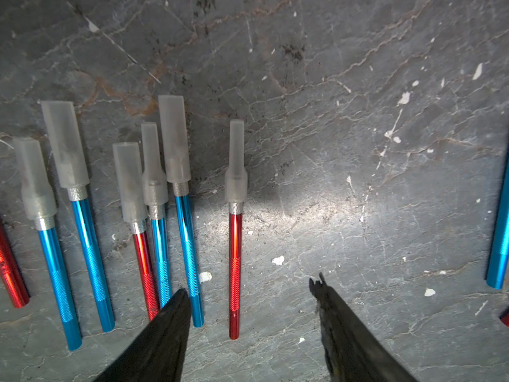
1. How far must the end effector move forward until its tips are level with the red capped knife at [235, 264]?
0.034 meters
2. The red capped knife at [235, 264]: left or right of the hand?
left
